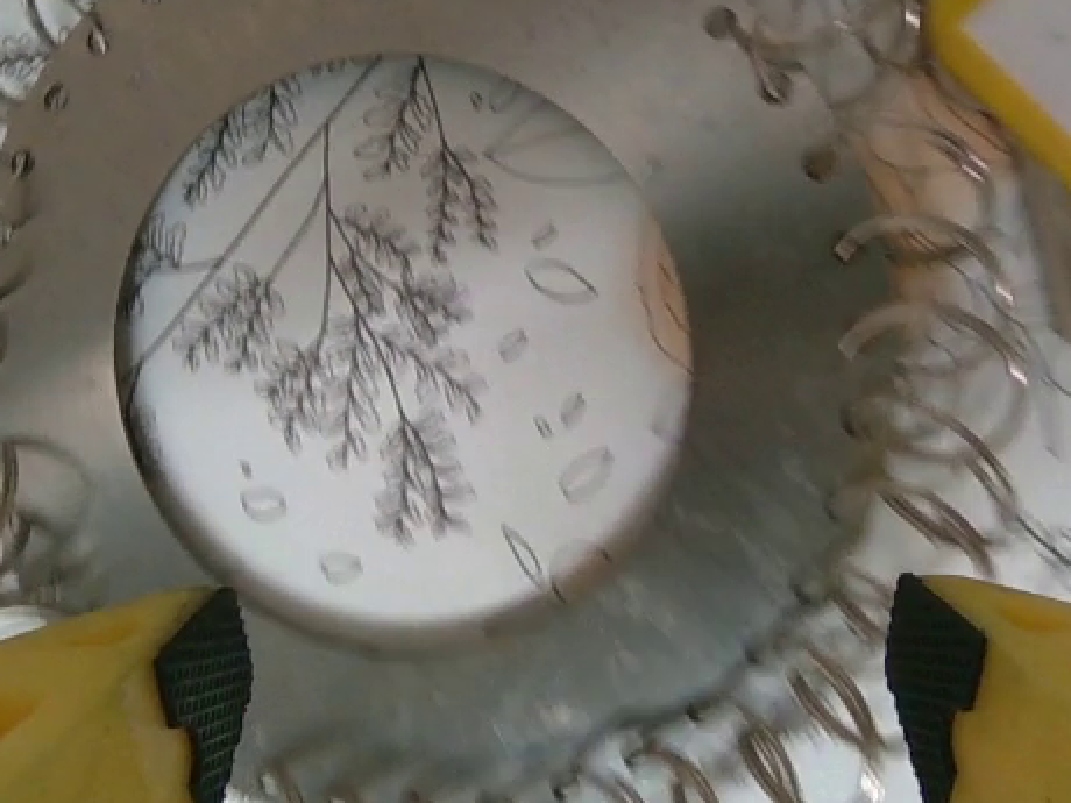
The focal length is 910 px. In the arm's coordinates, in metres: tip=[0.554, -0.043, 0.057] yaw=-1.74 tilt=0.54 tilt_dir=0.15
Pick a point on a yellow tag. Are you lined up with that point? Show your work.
Yellow tag: at (1048, 43)
Where the gripper would land: (611, 544)
Error right in the picture ≈ 0.060 m
Error up in the picture ≈ 0.067 m
Picture right, in the arm's axes = (cos(yaw), sin(yaw)) = (cos(-1.74), sin(-1.74)) = (-0.168, -0.986)
Picture up, in the arm's axes = (-sin(yaw), cos(yaw)) = (0.986, -0.168)
Move = error right × picture right + error up × picture up = 0.060 × (-0.168, -0.986) + 0.067 × (0.986, -0.168) = (0.056, -0.070) m
New position = tip + move = (0.554, -0.043) + (0.056, -0.070) = (0.610, -0.113) m
Length of the move = √(0.056² + (-0.070)²) = 0.090 m
Lined up (within 0.02 m)? 0.090 ≥ 0.02, so no
